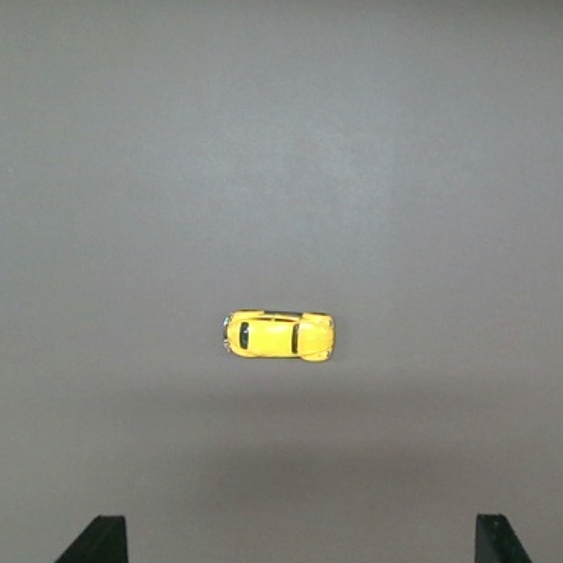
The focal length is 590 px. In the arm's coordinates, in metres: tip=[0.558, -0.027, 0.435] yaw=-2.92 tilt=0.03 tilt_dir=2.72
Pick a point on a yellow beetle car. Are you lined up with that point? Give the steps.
Yellow beetle car: pixel (255, 334)
Going straight down, the gripper lands at: (320, 322)
Offset right in the image ≈ -0.064 m
Offset up in the image ≈ -0.009 m
Image right, in the arm's axes = (cos(yaw), sin(yaw)) = (cos(-2.92), sin(-2.92)) = (-0.976, -0.220)
Image up, in the arm's axes = (-sin(yaw), cos(yaw)) = (0.220, -0.976)
Move = offset right × image right + offset up × image up = -0.064 × (-0.976, -0.220) + (-0.009) × (0.220, -0.976) = (0.060, 0.023) m
Target = tip + move = (0.558, -0.027) + (0.060, 0.023) = (0.618, -0.004) m
Length of the move = √(0.060² + 0.023²) = 0.064 m
Lined up (within 0.02 m)? 0.064 ≥ 0.02, so no
